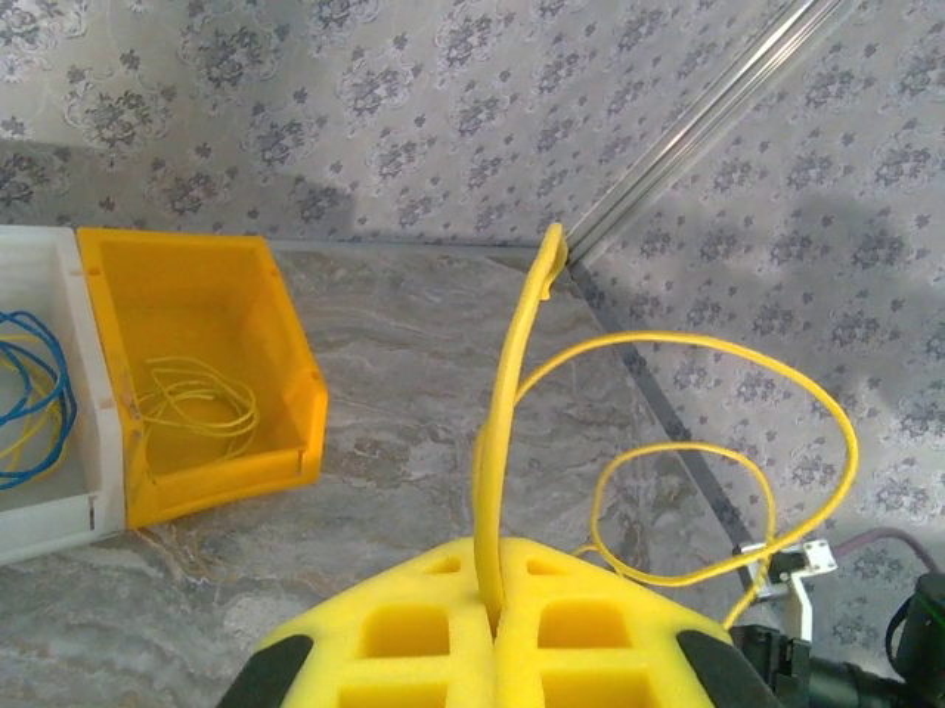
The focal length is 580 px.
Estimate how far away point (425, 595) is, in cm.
7.3
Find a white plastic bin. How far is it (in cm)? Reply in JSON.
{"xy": [74, 505], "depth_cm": 30.4}
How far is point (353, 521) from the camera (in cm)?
43.6
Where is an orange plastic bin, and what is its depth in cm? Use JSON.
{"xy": [201, 298], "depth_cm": 44.3}
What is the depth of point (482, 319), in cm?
65.1
